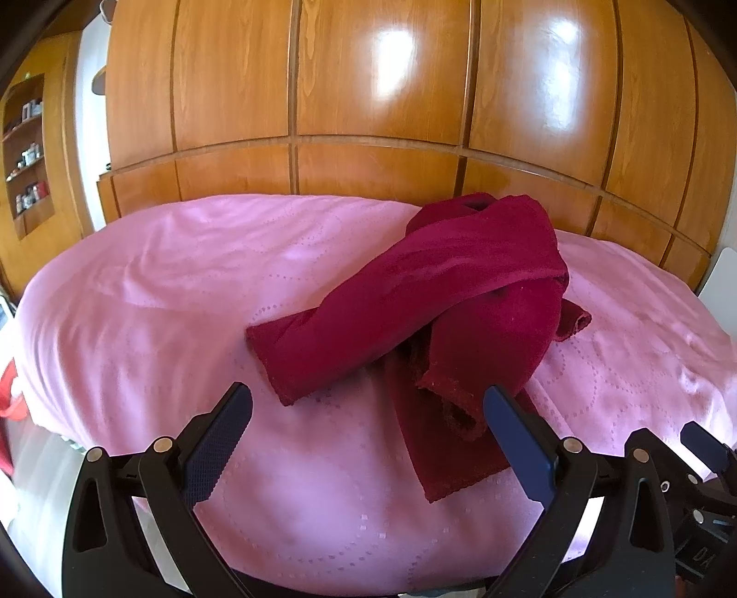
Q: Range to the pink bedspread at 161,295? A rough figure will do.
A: roughly 31cm
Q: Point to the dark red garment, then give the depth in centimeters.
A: 442,313, 23cm
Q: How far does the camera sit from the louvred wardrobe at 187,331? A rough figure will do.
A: not found
